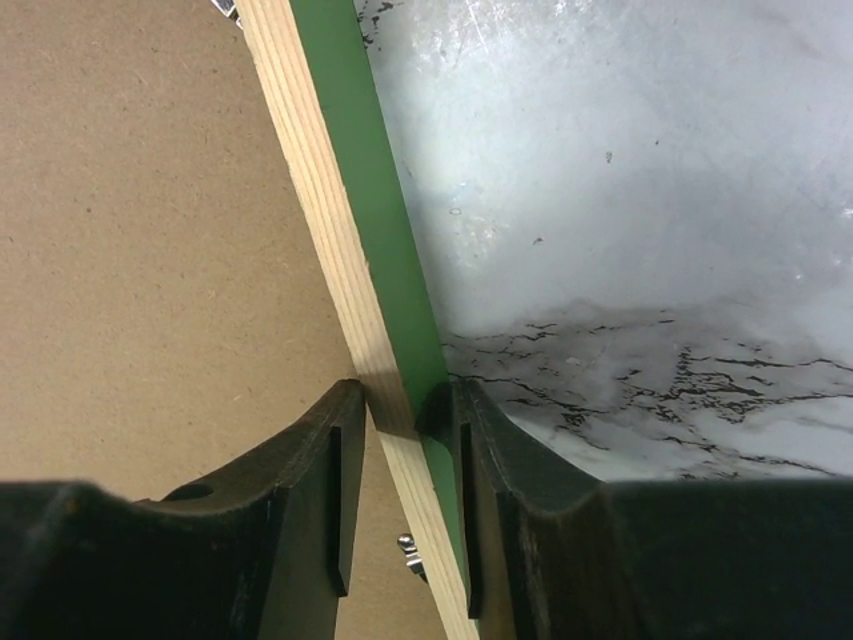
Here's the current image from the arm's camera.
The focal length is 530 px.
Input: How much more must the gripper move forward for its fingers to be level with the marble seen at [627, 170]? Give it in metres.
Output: 0.007 metres
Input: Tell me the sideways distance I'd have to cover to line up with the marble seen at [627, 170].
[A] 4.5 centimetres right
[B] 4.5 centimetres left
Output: A
